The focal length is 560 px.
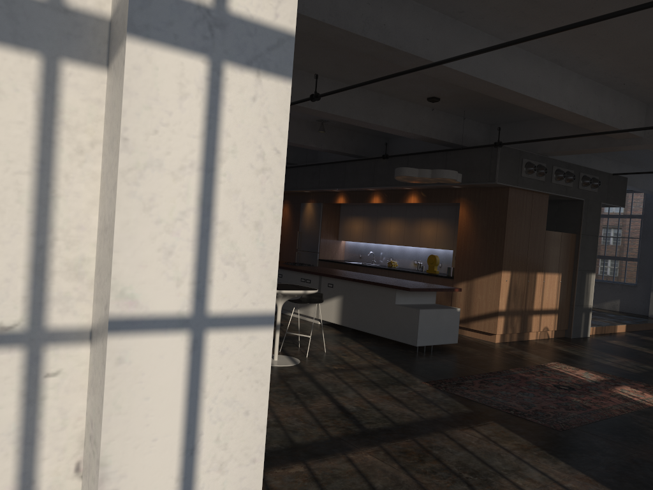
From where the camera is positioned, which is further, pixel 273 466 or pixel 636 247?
pixel 636 247

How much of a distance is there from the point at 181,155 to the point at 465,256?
945cm

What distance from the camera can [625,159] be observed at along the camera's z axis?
13.3m

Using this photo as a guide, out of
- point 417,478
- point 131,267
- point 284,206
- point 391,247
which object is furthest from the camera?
point 284,206

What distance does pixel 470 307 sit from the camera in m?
10.2

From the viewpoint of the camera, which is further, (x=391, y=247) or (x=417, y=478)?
(x=391, y=247)

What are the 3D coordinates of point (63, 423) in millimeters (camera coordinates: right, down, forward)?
(-649, 377, 1278)

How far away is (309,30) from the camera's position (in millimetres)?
5095

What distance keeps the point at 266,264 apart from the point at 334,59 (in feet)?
21.7

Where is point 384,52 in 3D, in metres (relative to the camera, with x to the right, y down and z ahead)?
(0.33, -2.01, 5.54)

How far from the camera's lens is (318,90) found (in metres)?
8.31

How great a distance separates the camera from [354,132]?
12.4 meters

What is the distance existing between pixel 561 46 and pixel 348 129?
20.8 feet

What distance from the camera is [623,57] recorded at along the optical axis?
6.57 m

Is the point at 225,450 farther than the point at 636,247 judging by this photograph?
No

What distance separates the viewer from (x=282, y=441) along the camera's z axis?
443 centimetres

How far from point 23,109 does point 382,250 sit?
12.3m

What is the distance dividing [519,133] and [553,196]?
56.4 inches

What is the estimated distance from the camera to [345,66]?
7.73 metres

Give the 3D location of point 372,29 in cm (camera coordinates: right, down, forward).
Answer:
(20, -210, 520)

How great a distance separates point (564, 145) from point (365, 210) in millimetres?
5292

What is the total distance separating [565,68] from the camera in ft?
23.4

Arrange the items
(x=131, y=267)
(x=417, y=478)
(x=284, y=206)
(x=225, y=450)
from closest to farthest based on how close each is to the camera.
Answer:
1. (x=131, y=267)
2. (x=225, y=450)
3. (x=417, y=478)
4. (x=284, y=206)
